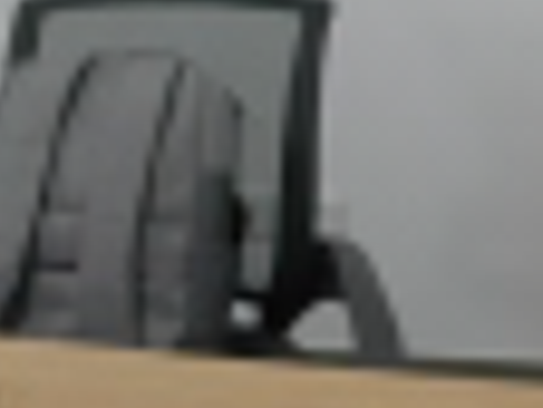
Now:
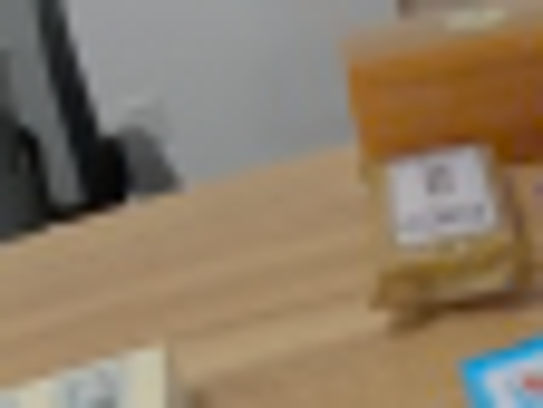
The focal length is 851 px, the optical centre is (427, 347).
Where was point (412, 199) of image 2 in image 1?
out of view
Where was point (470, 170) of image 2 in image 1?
out of view
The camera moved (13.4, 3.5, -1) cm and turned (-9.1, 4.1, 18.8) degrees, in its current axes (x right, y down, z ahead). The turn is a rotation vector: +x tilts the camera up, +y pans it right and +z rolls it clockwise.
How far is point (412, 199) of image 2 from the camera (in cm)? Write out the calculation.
Match in image 1: out of view, so can't triangulate
Estimated depth ≈ 38.9 cm
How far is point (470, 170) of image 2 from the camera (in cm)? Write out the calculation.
Match in image 1: out of view, so can't triangulate
Estimated depth ≈ 40.1 cm
